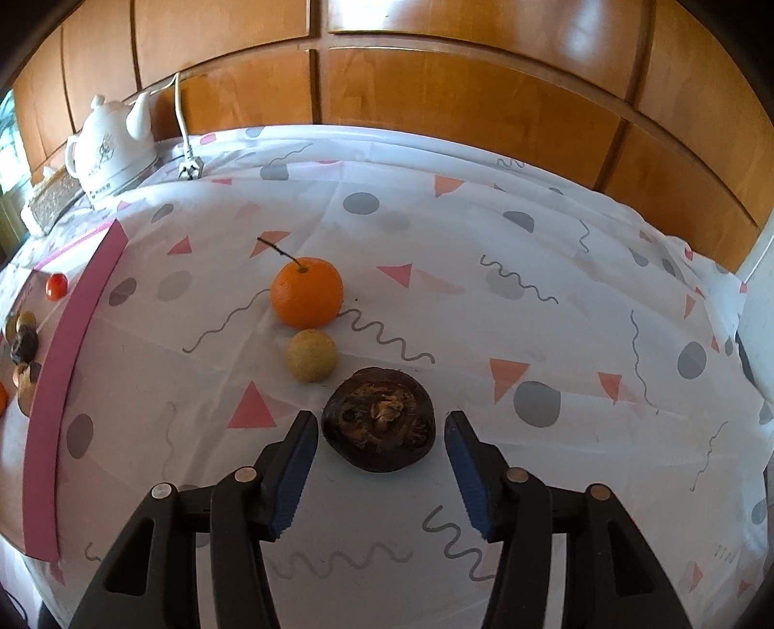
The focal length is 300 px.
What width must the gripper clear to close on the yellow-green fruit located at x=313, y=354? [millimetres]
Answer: approx. 25 mm
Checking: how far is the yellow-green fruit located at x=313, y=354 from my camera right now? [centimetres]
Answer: approx. 13.5 cm
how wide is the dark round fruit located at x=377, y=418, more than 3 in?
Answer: no
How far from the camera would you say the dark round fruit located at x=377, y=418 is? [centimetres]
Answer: approx. 11.3 cm
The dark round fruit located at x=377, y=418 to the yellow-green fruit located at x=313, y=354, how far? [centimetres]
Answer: approx. 4.4 cm
